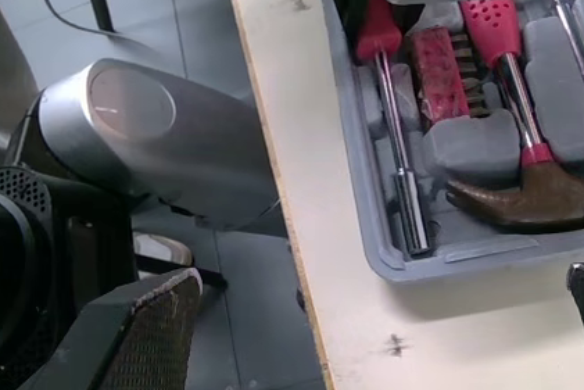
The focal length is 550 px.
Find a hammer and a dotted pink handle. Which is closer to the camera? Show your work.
Hammer: at (552, 199), depth: about 20.4 cm
Dotted pink handle: at (491, 18), depth: about 23.3 cm
Depths: 20.4 < 23.3
Closer: hammer
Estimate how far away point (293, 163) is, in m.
0.252
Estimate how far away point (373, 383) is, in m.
0.214
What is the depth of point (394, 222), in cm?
22.6
